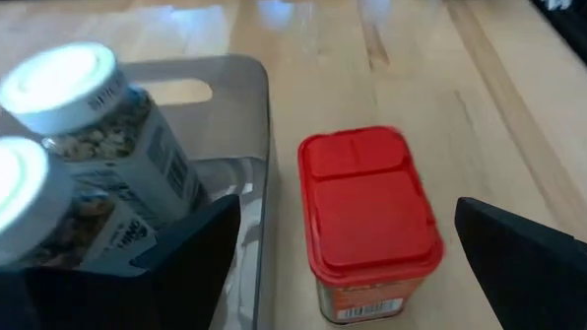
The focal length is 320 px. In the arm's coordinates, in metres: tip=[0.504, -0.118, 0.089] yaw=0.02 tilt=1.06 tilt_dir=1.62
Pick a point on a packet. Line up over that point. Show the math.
Packet: pixel (367, 212)
Going straight down, the gripper lands at: (340, 218)
Error right in the picture ≈ 0.010 m
Error up in the picture ≈ 0.002 m
Picture right, in the arm's axes = (cos(yaw), sin(yaw)) = (cos(0.02), sin(0.02)) = (1.000, 0.020)
Picture up, in the arm's axes = (-sin(yaw), cos(yaw)) = (-0.020, 1.000)
Move = error right · picture right + error up · picture up = 0.010 · (1.000, 0.020) + 0.002 · (-0.020, 1.000) = (0.010, 0.002) m
Goal = tip + move = (0.504, -0.118) + (0.010, 0.002) = (0.514, -0.116) m
Length of the move = √(0.010² + 0.002²) = 0.010 m
Already lined up (within 0.02 m)? 0.010 < 0.02, so yes
